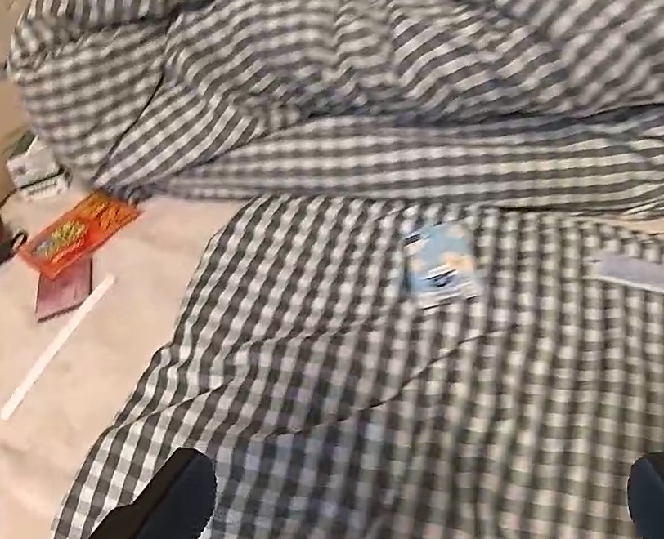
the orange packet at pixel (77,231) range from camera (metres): 0.539
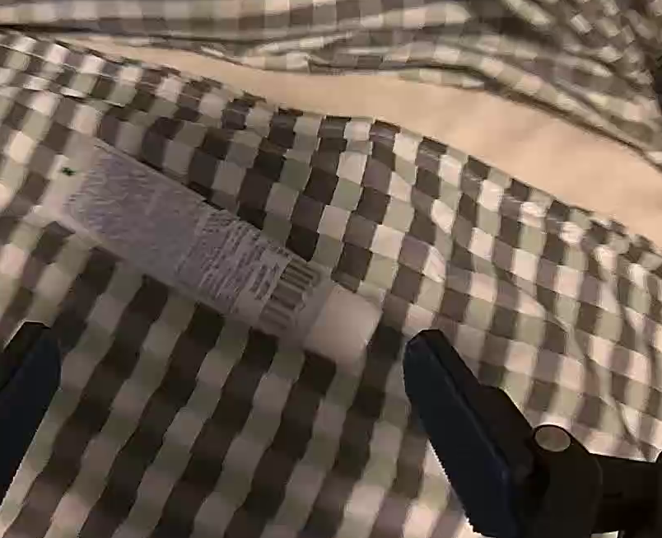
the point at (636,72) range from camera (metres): 0.205
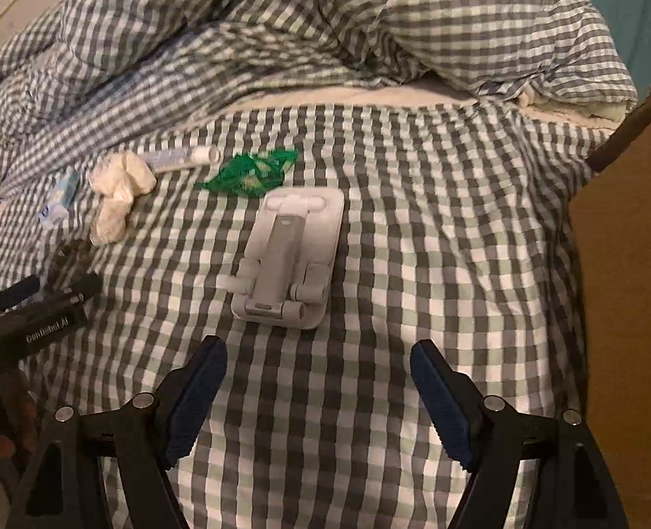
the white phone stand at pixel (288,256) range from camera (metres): 0.194
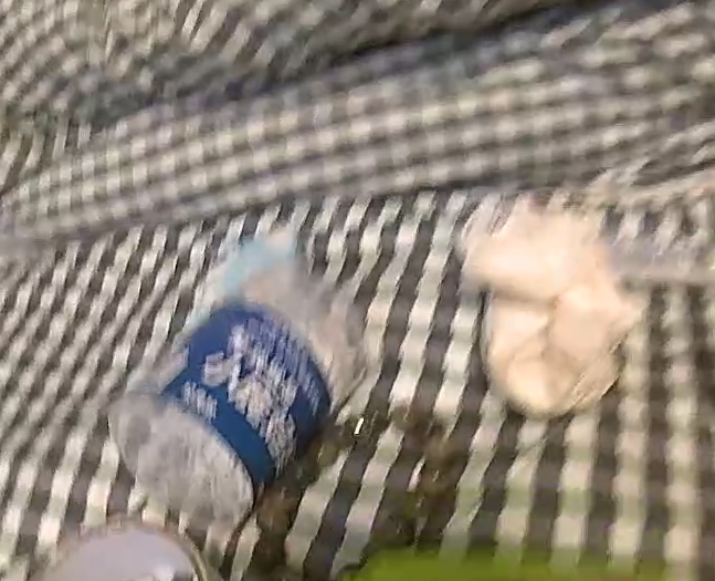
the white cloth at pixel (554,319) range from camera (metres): 0.251
